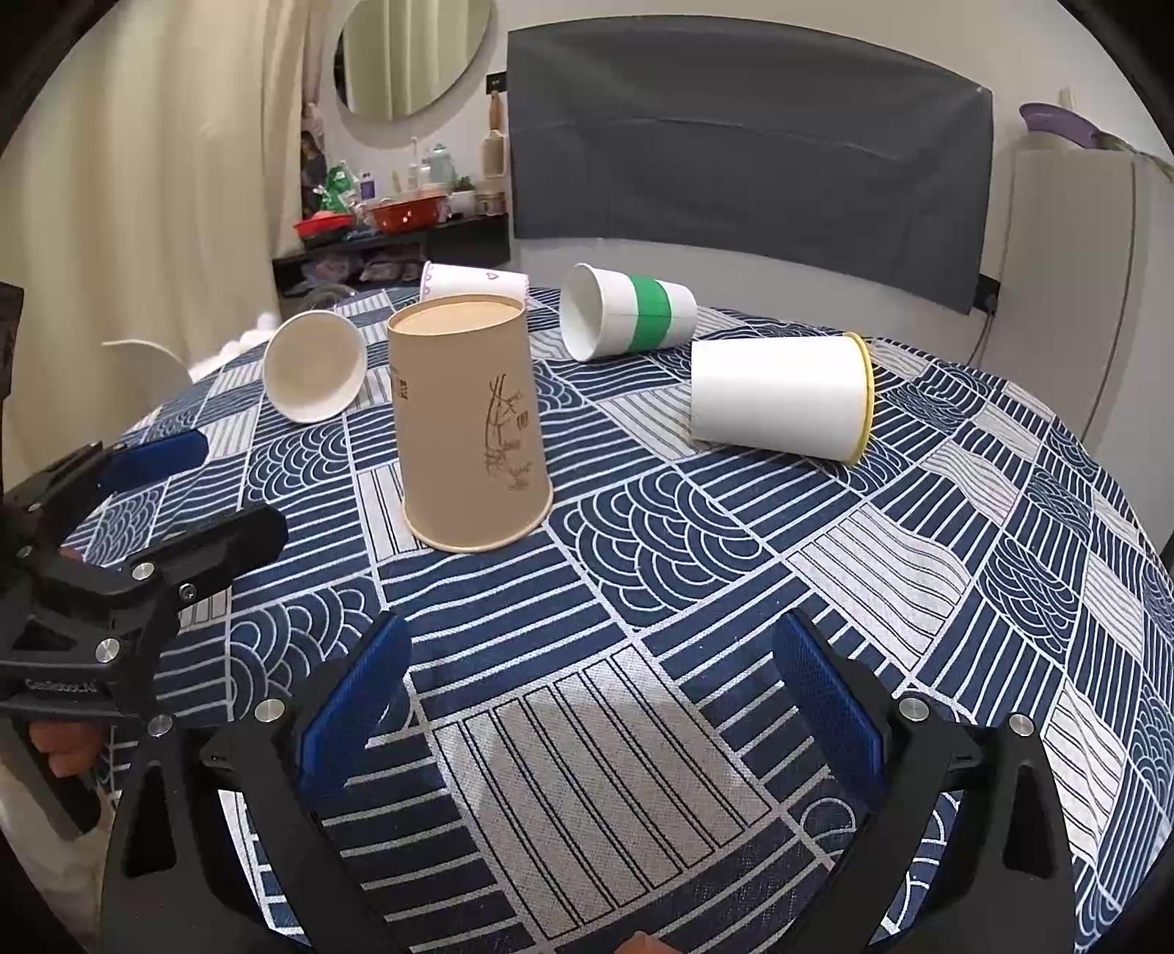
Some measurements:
Prompt: How wide should I open the fingers to get around the brown cup at (478,488)? Round it. Tell me briefly.
Response: The width of the brown cup at (478,488) is 0.05 m.

